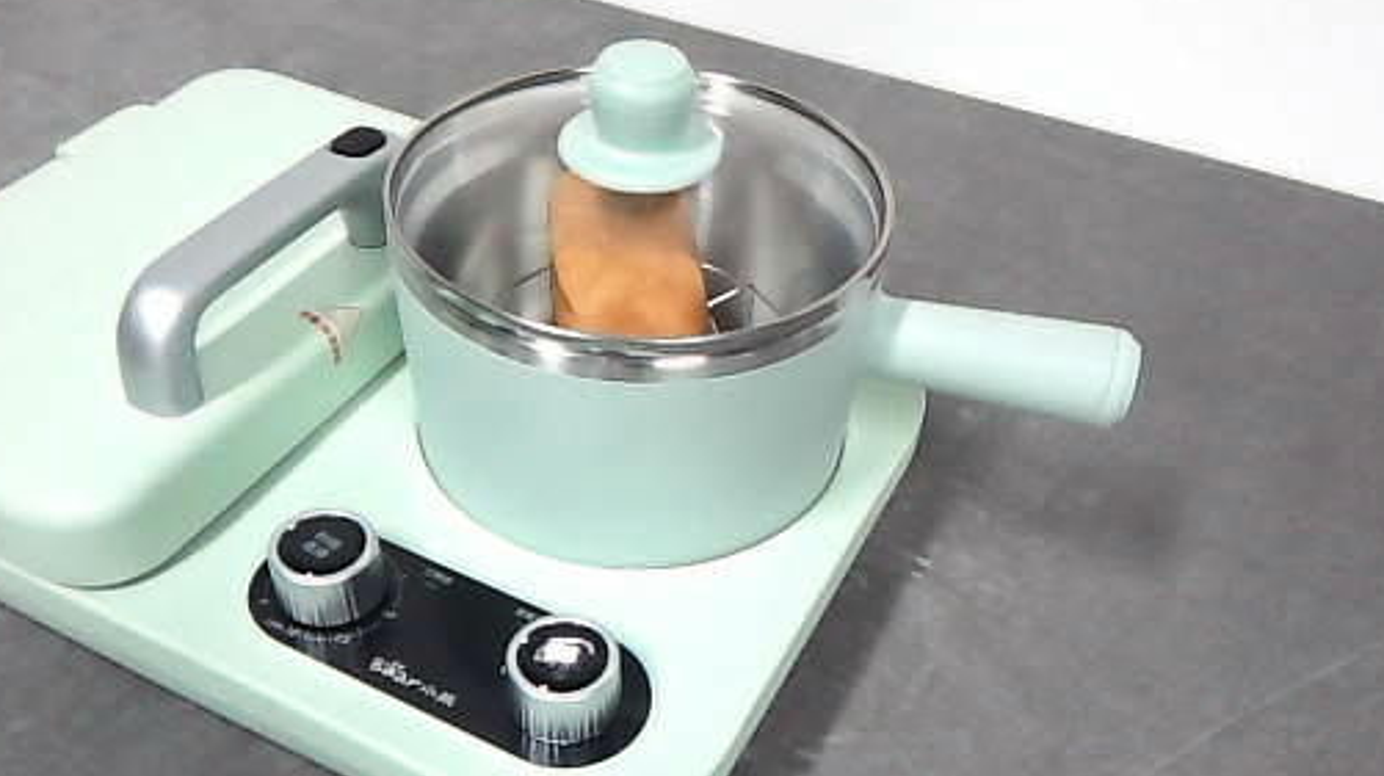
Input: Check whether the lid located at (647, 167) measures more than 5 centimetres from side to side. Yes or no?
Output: yes
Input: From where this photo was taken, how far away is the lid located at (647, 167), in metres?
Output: 0.366 metres
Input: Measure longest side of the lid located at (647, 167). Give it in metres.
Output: 0.156 metres
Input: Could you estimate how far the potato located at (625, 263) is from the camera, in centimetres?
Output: 38.2 centimetres
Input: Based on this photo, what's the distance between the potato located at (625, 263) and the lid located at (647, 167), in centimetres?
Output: 3.0 centimetres
